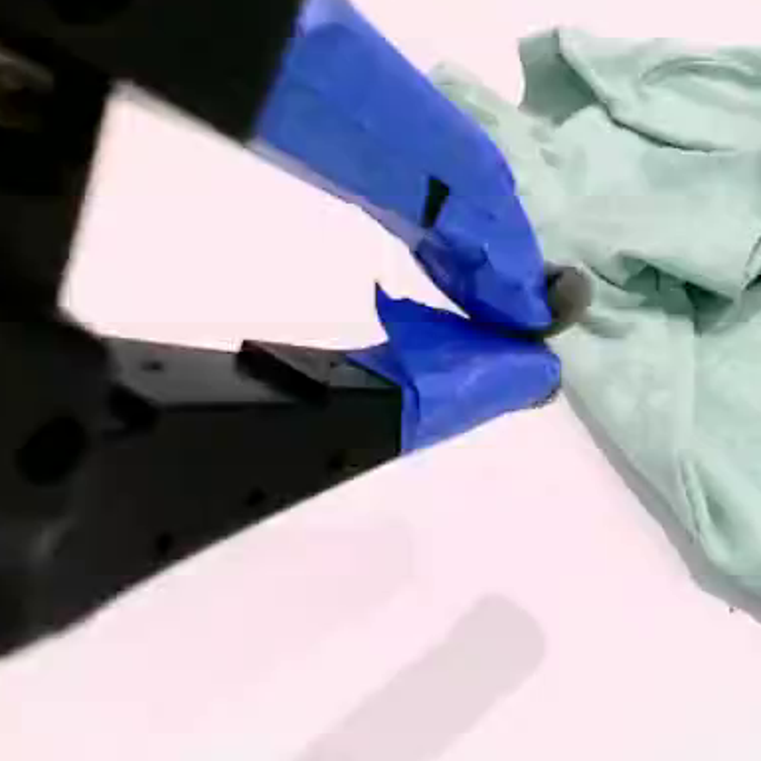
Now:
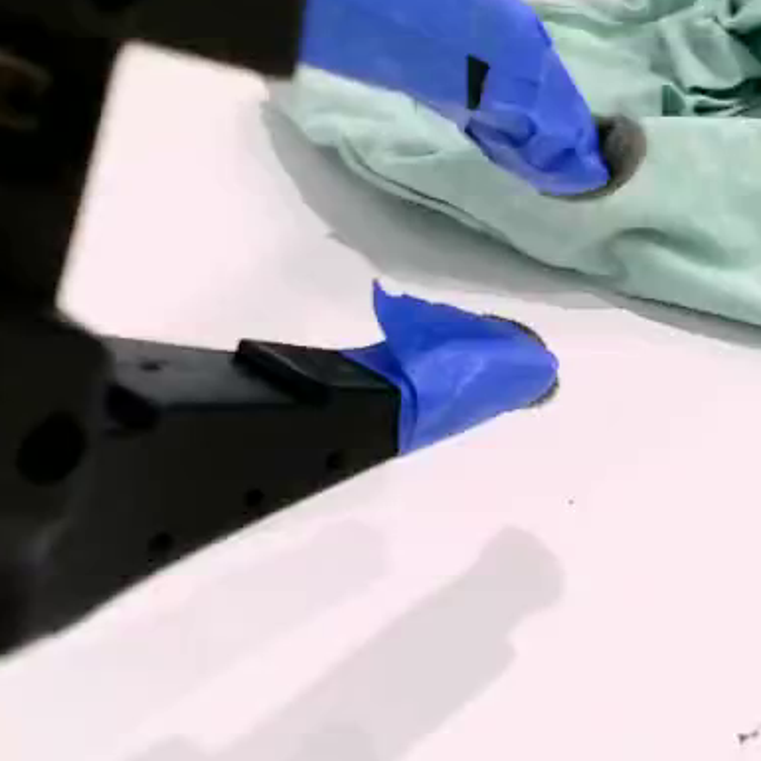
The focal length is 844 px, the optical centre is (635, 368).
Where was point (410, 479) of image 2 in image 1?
[556, 559]
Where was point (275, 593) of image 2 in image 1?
[415, 682]
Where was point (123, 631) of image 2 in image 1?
[263, 713]
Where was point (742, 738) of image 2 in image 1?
out of view
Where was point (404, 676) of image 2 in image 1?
out of view
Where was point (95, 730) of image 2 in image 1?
out of view
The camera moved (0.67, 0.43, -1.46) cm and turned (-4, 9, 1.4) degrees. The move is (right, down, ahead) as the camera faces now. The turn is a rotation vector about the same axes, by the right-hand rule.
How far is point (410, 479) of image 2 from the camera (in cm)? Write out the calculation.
Match in image 1: (556, 559)
Lens distortion: too large to triangulate
Depth ≈ 17.1 cm
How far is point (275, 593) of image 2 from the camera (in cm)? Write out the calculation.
Match in image 1: (415, 682)
Lens distortion: too large to triangulate
Depth ≈ 15.1 cm
